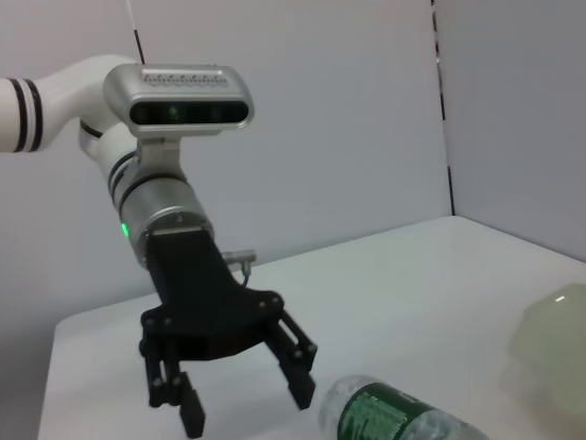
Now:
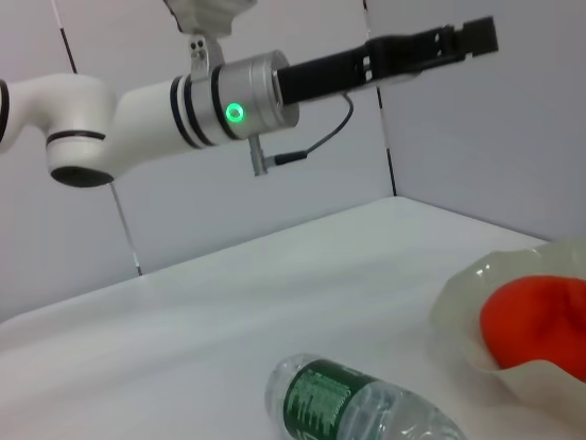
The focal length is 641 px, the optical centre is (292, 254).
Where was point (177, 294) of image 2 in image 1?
hidden
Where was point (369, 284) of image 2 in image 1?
[425, 305]
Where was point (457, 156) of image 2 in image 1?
[520, 180]
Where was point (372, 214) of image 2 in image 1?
[429, 232]
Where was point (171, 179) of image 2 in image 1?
[233, 189]
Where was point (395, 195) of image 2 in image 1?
[454, 214]
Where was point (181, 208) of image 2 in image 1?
[240, 218]
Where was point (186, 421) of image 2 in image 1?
[240, 431]
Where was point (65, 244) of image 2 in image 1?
[129, 248]
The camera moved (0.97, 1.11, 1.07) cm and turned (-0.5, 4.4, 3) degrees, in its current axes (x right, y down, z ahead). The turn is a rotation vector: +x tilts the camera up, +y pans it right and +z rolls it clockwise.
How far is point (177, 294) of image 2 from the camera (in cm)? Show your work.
Same point in image 1: hidden, so can't triangulate
Estimated depth ≈ 79.8 cm
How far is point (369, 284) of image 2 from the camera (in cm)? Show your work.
Same point in image 1: (425, 305)
Lens distortion: small
Corrected for the turn = (425, 305) rotated by (0.5, -4.4, -3) degrees = (377, 293)
Disparity in y = 293 - 284 = 9 px, too small to triangulate
Estimated depth ≈ 70.9 cm
